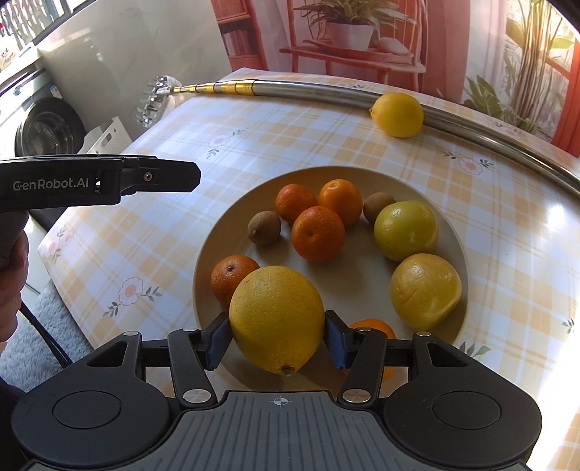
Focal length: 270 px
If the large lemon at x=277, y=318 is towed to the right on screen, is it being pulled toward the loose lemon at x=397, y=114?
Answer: Yes
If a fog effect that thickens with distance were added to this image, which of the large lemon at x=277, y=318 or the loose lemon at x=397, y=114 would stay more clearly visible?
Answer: The large lemon
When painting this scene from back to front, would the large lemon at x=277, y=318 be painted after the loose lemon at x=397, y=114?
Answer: Yes
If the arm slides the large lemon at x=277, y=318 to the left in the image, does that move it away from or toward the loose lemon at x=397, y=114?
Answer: Away from
